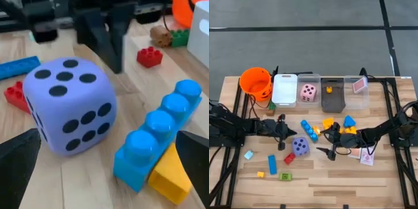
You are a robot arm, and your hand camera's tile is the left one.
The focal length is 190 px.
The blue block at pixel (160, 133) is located 3 inches from the end effector's fingertips.
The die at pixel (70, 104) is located 2 inches from the end effector's fingertips.
